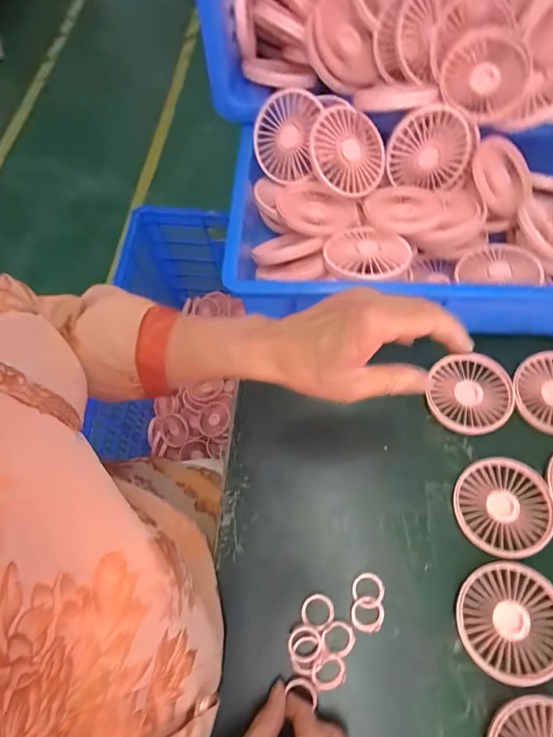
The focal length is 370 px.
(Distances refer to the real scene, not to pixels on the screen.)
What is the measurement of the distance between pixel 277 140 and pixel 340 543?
0.428 meters

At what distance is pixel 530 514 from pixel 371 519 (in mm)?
146

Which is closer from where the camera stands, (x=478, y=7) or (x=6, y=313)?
(x=6, y=313)

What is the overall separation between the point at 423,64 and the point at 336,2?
0.396 feet

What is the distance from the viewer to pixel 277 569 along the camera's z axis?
0.313 m

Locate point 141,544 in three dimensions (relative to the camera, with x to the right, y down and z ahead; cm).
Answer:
(-7.7, 10.6, 21.2)

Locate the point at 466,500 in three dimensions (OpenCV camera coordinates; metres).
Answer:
(0.181, 0.128, 0.319)

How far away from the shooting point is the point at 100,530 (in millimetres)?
200

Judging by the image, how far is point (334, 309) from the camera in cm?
26.1

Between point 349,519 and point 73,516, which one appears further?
point 349,519

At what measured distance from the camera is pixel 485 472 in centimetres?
32.8

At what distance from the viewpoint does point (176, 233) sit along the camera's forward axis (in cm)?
99.9

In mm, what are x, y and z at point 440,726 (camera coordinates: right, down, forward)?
(131, 286, 243)

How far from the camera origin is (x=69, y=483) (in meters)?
0.196

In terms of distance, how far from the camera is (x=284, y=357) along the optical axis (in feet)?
0.868

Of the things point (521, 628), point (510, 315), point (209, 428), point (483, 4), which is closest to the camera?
point (521, 628)

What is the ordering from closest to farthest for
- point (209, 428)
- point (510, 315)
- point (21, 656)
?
point (21, 656) → point (510, 315) → point (209, 428)

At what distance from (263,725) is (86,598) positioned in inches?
6.91

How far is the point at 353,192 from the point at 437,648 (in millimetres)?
462

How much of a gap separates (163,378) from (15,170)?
1.685 m

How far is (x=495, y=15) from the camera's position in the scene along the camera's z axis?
1.376ft

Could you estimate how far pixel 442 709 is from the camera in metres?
0.248

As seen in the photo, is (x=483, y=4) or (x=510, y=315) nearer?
(x=510, y=315)
